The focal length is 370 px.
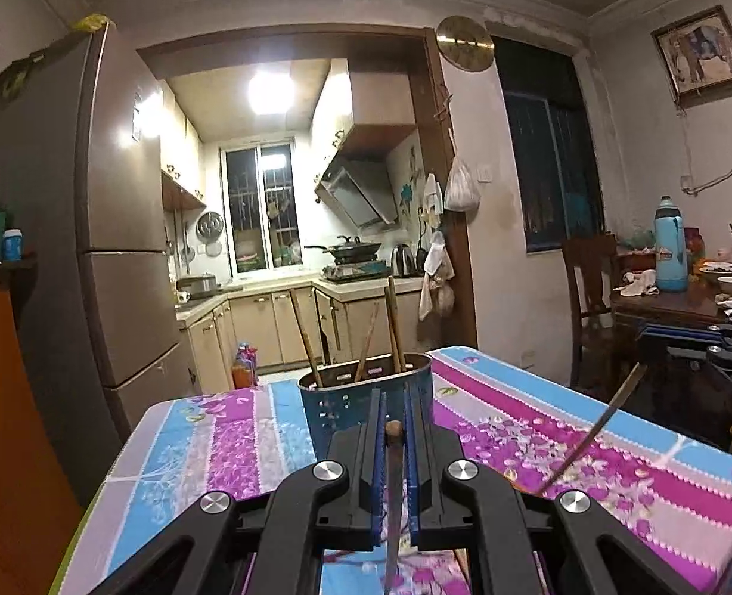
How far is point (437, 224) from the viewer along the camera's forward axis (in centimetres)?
172.7

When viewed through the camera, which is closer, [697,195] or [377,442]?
[377,442]

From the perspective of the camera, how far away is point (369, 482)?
79 mm

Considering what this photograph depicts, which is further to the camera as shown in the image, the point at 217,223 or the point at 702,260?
the point at 217,223

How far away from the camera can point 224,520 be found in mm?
64

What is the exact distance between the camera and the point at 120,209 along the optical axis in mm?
879

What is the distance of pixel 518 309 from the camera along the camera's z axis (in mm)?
1775

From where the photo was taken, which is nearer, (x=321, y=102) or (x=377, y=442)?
(x=377, y=442)

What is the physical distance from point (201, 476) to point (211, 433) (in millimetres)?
138

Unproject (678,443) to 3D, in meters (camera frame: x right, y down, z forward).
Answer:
(0.392, 0.186, 0.310)

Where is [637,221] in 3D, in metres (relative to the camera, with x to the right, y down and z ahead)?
(1.788, -0.517, 1.914)

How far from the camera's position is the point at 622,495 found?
272 mm

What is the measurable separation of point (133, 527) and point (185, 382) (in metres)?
1.025

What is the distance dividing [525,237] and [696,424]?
1.326 metres

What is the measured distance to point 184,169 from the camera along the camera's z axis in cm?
243.8

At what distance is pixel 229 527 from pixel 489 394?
1.961 ft

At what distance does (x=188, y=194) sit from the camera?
2.613 m

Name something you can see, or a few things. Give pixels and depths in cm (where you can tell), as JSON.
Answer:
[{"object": "table", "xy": [608, 437], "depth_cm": 38.0}, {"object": "chopstick", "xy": [392, 516]}]
